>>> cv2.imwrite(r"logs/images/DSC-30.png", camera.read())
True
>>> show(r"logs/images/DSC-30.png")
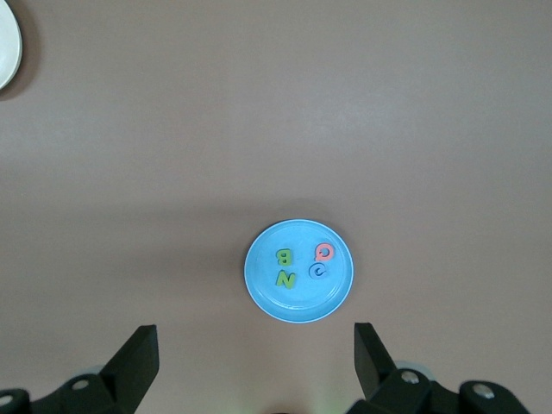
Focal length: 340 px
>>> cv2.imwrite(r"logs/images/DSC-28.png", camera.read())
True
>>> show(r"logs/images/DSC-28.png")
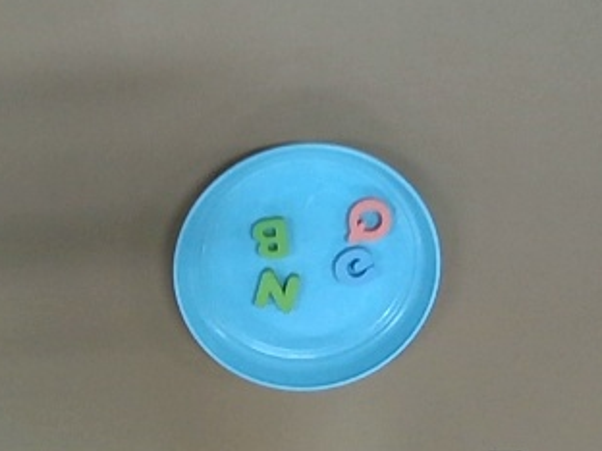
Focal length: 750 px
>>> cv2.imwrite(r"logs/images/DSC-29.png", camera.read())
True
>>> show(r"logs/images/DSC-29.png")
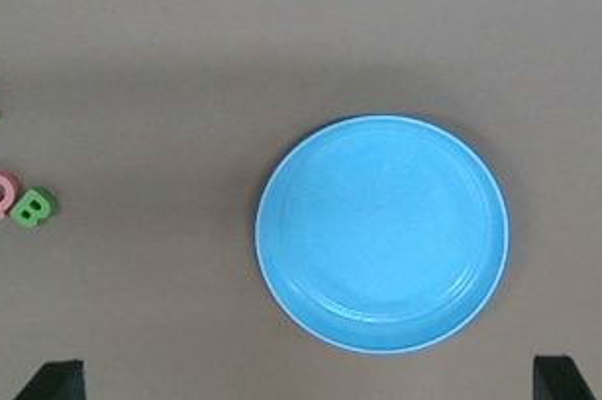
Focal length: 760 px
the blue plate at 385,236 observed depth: 24.2 inches.
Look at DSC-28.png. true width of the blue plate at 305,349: 7.8 inches.
